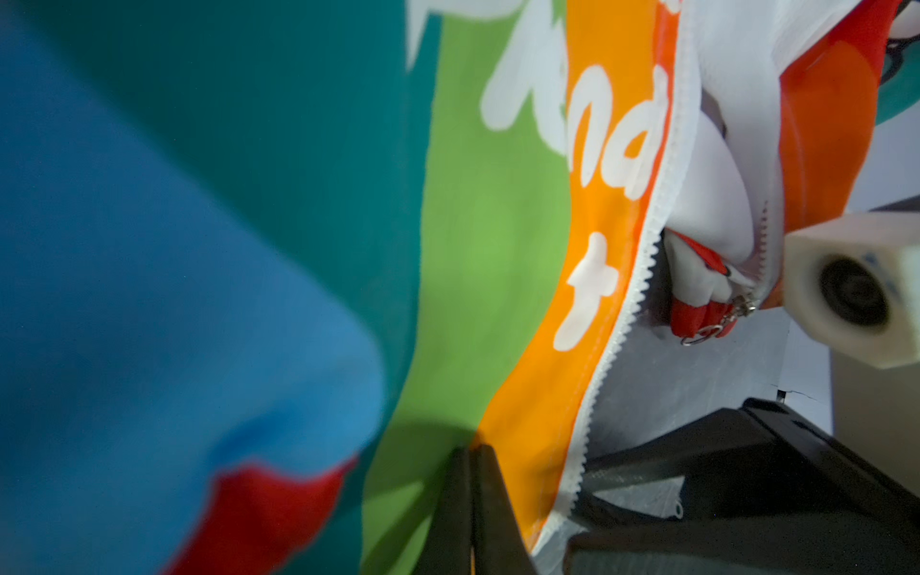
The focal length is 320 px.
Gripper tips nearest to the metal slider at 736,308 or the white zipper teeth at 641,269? the white zipper teeth
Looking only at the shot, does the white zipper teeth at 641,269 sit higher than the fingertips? yes
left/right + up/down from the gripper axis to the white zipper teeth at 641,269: 5.4 cm right, 4.8 cm up
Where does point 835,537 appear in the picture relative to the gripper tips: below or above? below
